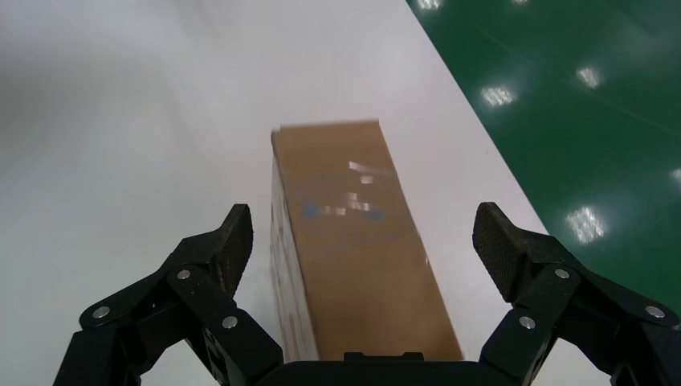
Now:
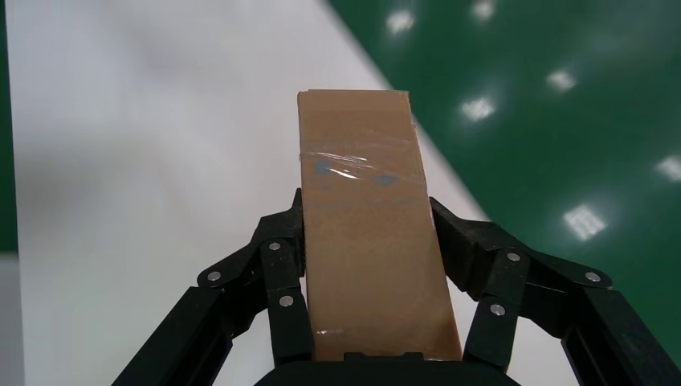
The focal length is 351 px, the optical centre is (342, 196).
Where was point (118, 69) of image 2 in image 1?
out of view
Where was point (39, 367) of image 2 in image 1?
[26, 299]
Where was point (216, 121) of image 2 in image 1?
[244, 47]
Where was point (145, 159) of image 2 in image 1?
[160, 81]
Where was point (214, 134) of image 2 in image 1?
[240, 61]
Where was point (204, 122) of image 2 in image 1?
[230, 47]
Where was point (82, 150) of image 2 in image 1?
[89, 64]
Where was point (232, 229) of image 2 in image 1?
[254, 169]
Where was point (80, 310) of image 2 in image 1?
[75, 241]
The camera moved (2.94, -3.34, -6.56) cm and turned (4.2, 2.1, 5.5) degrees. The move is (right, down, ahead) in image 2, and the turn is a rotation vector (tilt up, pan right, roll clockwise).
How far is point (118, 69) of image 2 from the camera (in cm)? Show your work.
In image 1: out of view, so can't triangulate
Depth by eye ≈ 57.5 cm
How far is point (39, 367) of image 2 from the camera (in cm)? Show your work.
In image 1: (26, 299)
Lens distortion: small
With the camera's turn undone = (26, 299) rotated by (-4.2, -2.1, -5.5) degrees = (6, 365)
Shift in x = 6 − 39 = -33 px
Pixels from centre = 6 − 342 = -336 px
Depth = (focal length × move right − pixels from centre × move ahead) ÷ shift = (351 × 2.94 − (-336) × (-6.56)) ÷ (-33) = (1031.94 − 2204.16) ÷ (-33) = -1172.22 ÷ (-33) = 35.5 cm
